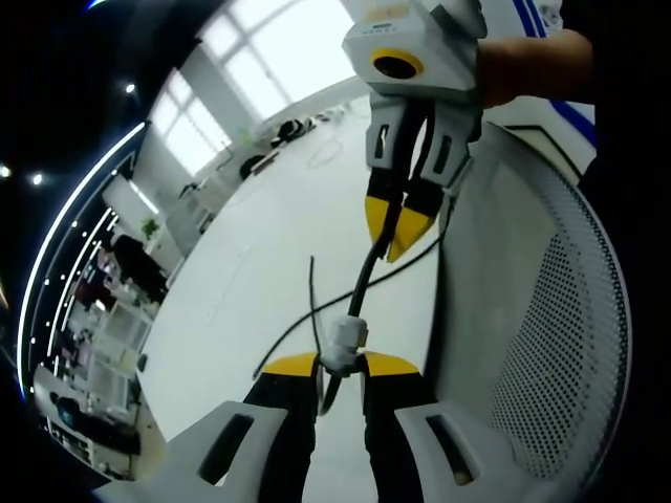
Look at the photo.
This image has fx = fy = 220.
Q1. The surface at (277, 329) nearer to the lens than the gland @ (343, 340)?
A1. No

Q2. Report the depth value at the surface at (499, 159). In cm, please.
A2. Roughly 16.8 centimeters

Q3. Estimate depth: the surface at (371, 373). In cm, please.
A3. Roughly 8.5 centimeters

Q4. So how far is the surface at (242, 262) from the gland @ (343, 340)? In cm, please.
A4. Roughly 62.5 centimeters

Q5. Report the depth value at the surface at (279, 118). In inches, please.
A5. Roughly 86.7 inches

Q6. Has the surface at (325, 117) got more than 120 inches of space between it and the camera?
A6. No

